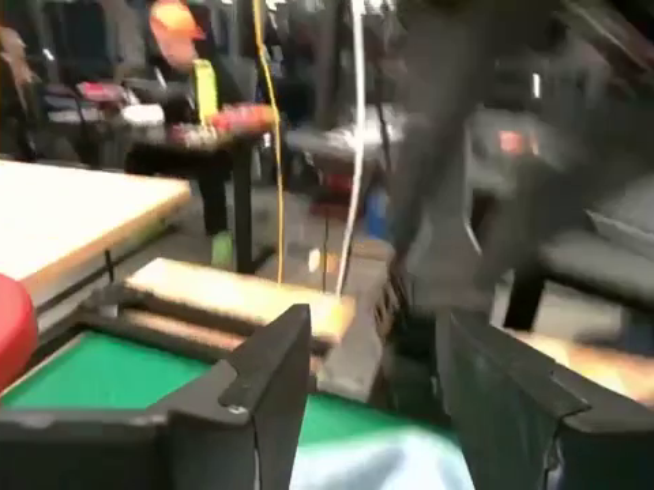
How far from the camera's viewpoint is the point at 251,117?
166.7cm

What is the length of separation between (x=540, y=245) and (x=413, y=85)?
6.7 cm

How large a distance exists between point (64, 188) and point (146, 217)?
0.224 m

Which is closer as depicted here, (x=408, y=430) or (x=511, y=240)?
(x=511, y=240)

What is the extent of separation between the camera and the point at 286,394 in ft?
0.248

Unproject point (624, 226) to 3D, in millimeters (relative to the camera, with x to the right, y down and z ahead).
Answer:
(407, -25, 601)

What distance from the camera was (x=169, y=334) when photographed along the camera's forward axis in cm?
47.2

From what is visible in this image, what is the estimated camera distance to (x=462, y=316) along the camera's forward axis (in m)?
0.095

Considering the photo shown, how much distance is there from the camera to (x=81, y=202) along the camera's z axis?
798 mm

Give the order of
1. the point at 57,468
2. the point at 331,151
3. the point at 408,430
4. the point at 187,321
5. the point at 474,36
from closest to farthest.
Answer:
the point at 57,468
the point at 474,36
the point at 408,430
the point at 187,321
the point at 331,151

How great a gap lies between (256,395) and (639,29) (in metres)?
0.145

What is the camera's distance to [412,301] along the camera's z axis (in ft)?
1.078

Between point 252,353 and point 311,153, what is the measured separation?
2.224ft

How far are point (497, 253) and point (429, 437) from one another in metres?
0.271

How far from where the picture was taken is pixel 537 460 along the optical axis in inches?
2.44

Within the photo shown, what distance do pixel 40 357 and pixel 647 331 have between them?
679mm

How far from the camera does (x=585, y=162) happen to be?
13.8 cm

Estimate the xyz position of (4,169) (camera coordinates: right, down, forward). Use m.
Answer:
(-0.714, -0.168, 0.964)

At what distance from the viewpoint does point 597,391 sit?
0.063m

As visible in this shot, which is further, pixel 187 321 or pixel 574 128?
pixel 187 321

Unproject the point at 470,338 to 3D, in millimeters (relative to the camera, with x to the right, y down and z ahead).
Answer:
(27, 18, 84)

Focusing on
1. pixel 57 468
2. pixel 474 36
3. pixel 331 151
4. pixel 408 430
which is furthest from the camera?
pixel 331 151
